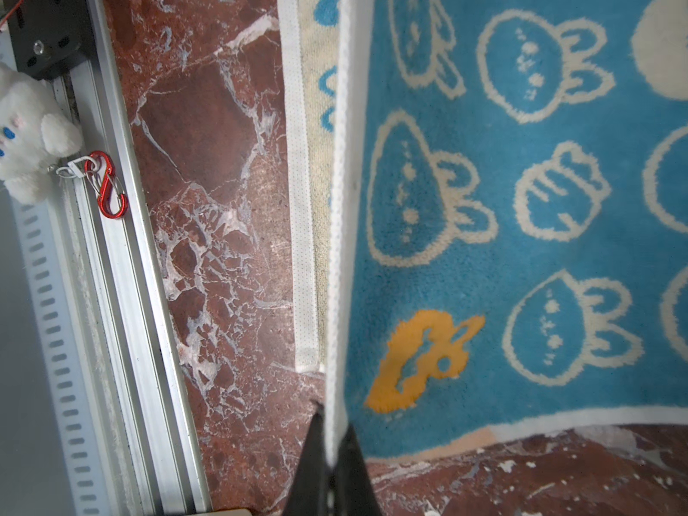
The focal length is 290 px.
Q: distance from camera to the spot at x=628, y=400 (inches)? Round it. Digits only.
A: 6
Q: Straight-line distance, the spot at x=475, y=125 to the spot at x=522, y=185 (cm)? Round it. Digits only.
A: 4
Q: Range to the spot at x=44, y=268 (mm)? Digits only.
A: 227
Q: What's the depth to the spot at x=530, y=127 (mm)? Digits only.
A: 153
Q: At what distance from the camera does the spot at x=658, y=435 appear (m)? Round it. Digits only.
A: 0.16
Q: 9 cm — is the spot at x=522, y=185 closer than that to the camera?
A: No
